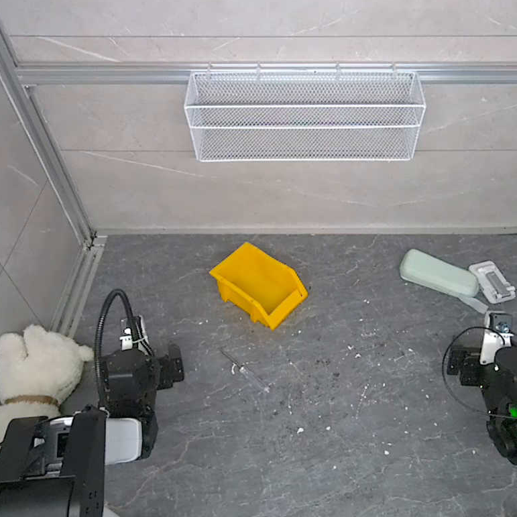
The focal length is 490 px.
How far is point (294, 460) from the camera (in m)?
0.875
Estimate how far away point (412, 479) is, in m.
0.851
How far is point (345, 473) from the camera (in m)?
0.861
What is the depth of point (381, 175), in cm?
114.5
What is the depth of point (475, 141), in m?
1.073
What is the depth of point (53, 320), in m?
1.133
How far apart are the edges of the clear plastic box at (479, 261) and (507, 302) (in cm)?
11.2
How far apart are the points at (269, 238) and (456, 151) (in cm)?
48.1
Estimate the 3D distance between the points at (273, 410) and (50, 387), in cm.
40.9
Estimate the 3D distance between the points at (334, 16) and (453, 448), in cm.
80.5
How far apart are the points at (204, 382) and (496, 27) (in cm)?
86.7
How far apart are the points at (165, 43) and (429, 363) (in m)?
0.806
